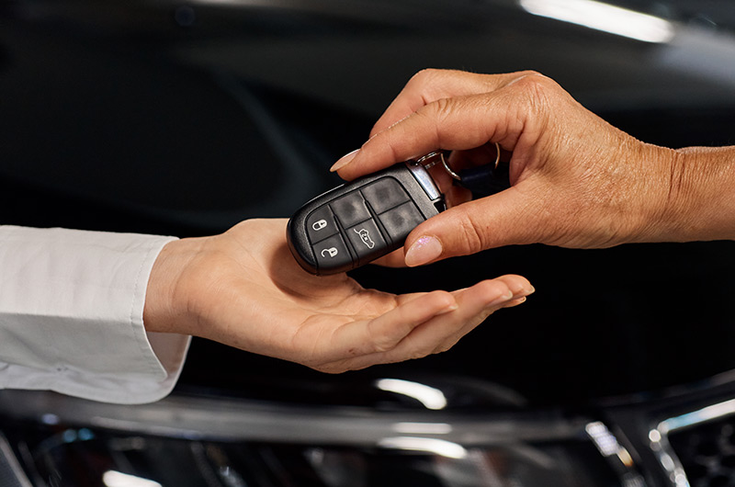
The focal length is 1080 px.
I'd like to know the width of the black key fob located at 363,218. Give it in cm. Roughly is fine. 3
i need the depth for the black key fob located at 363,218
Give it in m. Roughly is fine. 0.46
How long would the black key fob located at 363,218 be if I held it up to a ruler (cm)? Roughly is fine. 7
